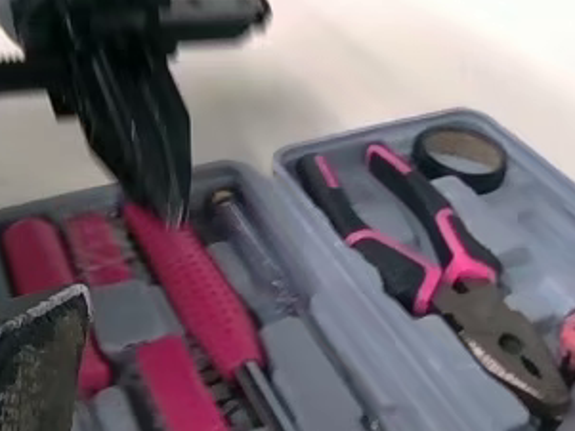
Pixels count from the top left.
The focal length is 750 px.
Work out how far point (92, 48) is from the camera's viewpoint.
9.6 in.

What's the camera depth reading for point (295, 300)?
10.9 in.

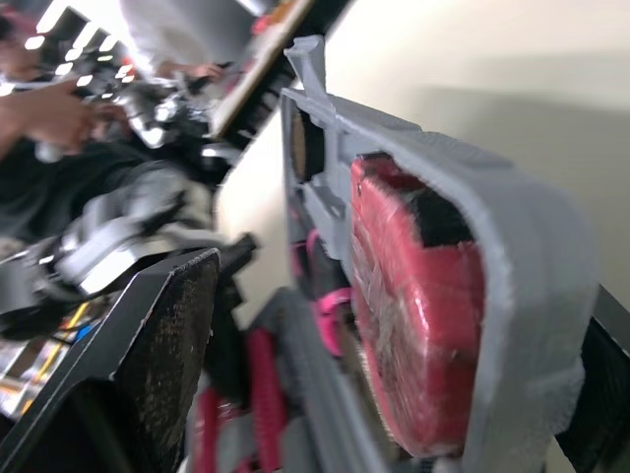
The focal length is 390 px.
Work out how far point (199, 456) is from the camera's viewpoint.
8.8 in.

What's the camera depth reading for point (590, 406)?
2.5 in.

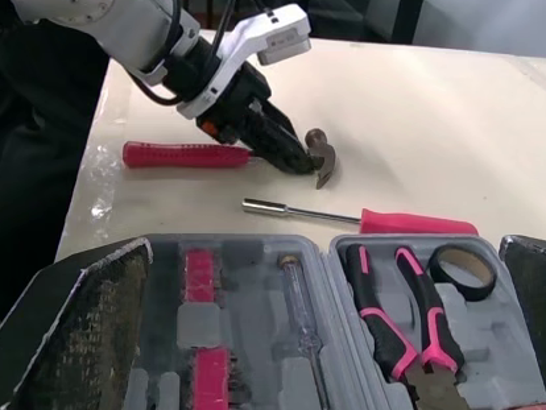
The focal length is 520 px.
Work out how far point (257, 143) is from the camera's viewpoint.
17.0 in.

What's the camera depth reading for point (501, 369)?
11.0 in.

